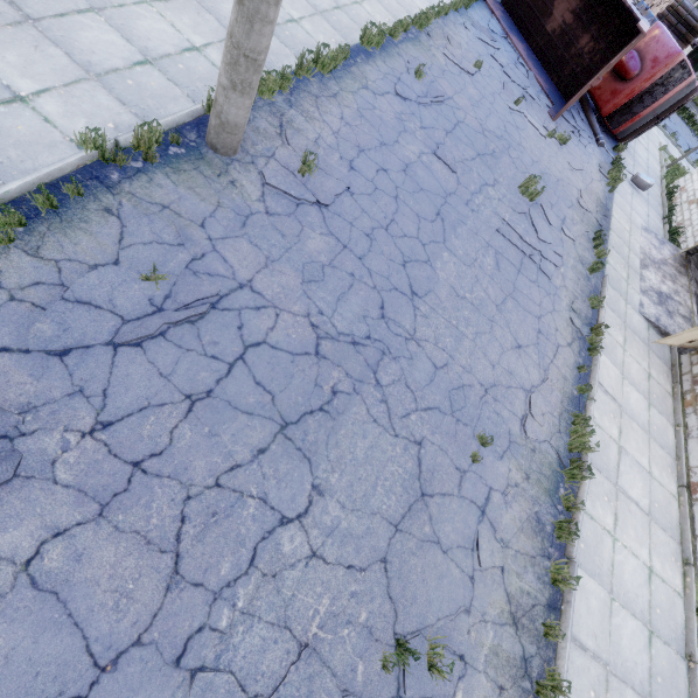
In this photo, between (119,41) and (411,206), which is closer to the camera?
(119,41)

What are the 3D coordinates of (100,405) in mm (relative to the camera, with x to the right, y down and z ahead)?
(-2480, 563, 3783)

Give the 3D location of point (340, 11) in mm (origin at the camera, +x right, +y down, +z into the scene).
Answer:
(-210, -8303, 9015)

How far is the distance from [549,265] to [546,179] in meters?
3.87

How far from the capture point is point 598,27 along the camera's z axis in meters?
13.3

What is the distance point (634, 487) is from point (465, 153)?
8.45m

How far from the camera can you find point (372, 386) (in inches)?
213

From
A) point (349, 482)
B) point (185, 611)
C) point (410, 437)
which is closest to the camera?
point (185, 611)

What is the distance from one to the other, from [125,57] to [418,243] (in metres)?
5.42

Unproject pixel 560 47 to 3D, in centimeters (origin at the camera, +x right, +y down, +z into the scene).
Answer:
(835, -1189, 1437)

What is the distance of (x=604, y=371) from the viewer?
8490mm

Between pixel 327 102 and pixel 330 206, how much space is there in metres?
2.71

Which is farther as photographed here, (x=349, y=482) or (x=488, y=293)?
(x=488, y=293)

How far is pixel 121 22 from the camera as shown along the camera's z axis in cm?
568

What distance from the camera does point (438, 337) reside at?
21.1 ft

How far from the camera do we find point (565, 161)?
12.6 m

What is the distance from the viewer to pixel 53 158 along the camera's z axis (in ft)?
14.6

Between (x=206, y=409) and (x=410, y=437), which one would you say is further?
(x=410, y=437)

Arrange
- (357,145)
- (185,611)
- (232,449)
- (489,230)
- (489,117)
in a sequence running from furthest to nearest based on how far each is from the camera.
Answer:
(489,117), (489,230), (357,145), (232,449), (185,611)

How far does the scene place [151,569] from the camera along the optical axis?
11.5 ft

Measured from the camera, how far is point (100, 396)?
381 centimetres

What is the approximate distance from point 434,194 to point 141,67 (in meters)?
5.61

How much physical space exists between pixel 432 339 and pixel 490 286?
2364 millimetres
